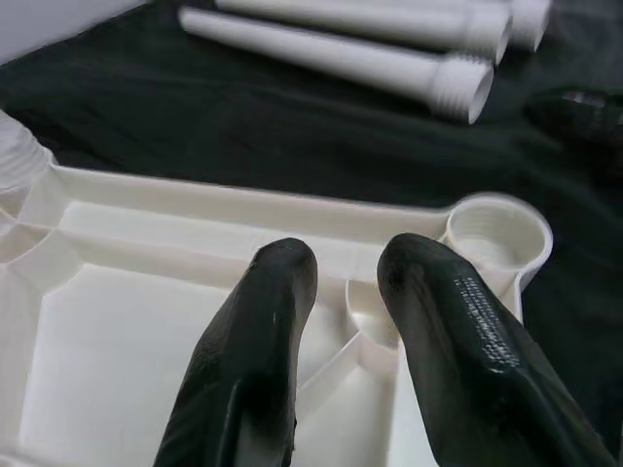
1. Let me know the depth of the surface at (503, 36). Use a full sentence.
The surface at (503, 36) lies at roughly 39.0 cm from the camera.
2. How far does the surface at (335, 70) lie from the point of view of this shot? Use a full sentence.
The surface at (335, 70) has a depth from the camera of 40.2 cm.
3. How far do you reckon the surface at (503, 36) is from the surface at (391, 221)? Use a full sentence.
A straight line from the surface at (503, 36) to the surface at (391, 221) would be 29.7 cm long.
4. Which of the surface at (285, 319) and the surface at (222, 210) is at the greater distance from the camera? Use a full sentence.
For the surface at (285, 319) versus the surface at (222, 210), the deeper object is the surface at (222, 210).
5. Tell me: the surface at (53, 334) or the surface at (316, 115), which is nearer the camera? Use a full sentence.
Looking at the surface at (53, 334) and the surface at (316, 115), what sits nearer the lens is the surface at (53, 334).
